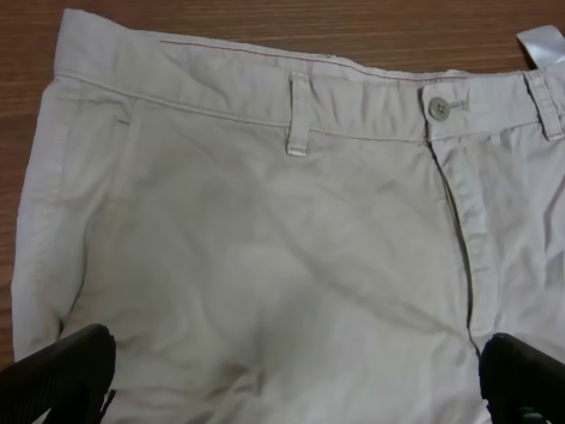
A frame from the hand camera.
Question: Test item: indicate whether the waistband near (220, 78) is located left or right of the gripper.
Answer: left

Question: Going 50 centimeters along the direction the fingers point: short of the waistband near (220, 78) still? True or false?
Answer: False

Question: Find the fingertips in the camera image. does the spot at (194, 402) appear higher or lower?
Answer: Lower

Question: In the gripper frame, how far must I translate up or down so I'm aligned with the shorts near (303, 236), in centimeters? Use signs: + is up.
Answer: -5

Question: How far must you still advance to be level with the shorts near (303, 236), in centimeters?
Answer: 14

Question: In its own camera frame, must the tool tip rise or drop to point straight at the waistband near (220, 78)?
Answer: up

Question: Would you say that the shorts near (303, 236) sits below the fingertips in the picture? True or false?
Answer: False

